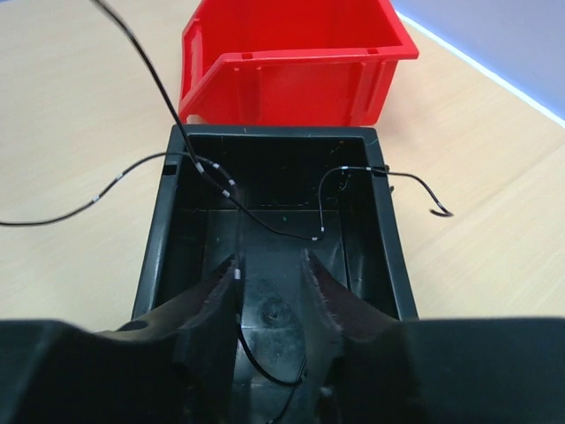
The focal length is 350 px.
distance from camera to point 263,54? (in inches) Roughly is fine. -> I'd say 9 in.
Does the gap between the lens and point 336,290 exceed 9 in? True or false? -> false
Work out how far point 493,271 is from point 263,54. (in inches) Roughly is fine. -> It comes to 9 in.
Let me know the depth of point 329,220. (in inches) Roughly is fine. -> Its depth is about 10 in.
What's the depth of point 330,406 in this frame? (in inches) Roughly is fine. -> It's 3 in away.
Tell me the distance from the viewpoint to point 493,271. (in inches) Roughly is fine. -> Looks like 10 in.
Quick one: depth of point 280,78? (in inches) Roughly is fine. -> 10 in, roughly.
